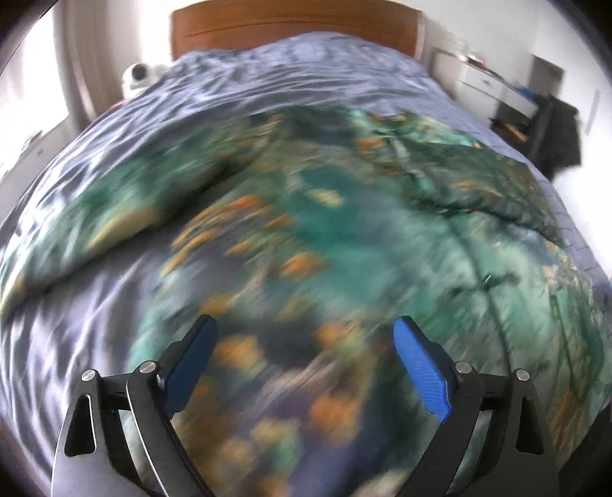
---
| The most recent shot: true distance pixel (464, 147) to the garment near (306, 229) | 0.33 meters |
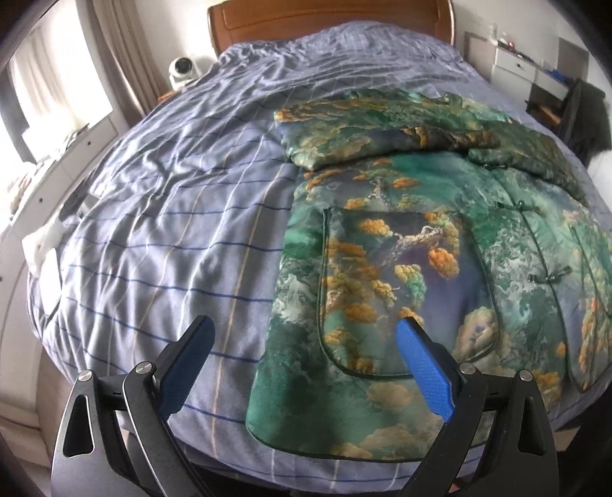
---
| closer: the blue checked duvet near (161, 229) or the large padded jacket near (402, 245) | The large padded jacket |
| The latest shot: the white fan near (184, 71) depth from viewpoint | 1.34 meters |
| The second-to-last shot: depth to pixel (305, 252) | 0.18 meters |
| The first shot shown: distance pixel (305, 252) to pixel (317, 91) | 0.55 meters |
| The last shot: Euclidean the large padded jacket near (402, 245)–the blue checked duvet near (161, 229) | 0.26 meters |
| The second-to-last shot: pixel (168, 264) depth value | 0.17 meters |
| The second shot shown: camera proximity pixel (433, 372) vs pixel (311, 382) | Pixel (433, 372) |
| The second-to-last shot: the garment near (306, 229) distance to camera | 0.19 meters |
